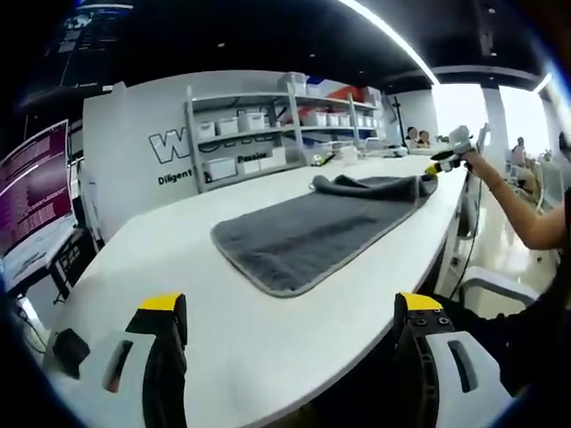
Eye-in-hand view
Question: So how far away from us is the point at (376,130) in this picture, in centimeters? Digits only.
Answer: 442.6

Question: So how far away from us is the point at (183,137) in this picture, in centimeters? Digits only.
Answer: 231.1

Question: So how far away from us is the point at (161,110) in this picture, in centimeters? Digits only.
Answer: 200.8

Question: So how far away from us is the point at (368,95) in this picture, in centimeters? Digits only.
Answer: 408.1

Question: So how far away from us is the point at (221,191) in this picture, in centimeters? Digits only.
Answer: 104.3

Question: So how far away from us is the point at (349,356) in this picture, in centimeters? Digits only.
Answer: 10.7

